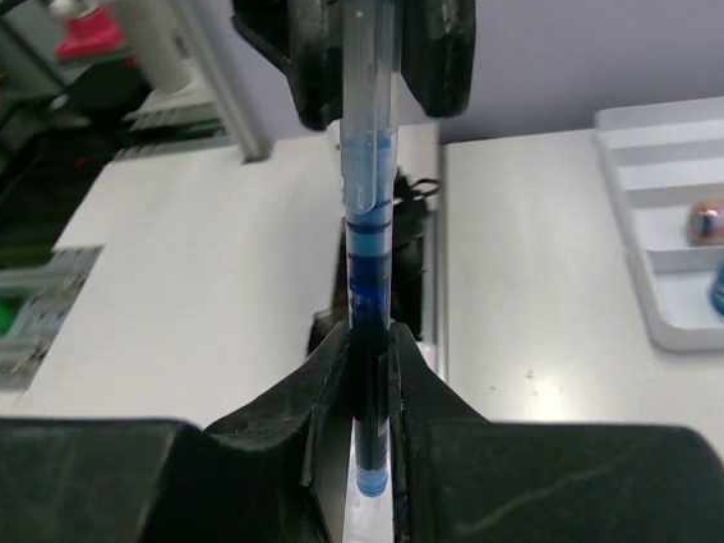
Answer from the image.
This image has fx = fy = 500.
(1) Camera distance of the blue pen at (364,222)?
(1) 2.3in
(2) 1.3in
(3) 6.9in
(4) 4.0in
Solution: (4) 4.0in
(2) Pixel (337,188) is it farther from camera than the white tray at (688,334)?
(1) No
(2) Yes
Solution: (2) Yes
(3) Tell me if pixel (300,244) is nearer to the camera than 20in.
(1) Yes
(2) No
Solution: (2) No
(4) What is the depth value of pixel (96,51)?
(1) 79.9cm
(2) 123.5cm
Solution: (2) 123.5cm
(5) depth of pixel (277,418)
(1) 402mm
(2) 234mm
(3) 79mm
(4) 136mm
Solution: (3) 79mm
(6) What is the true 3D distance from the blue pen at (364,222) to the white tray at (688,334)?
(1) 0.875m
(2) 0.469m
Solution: (2) 0.469m
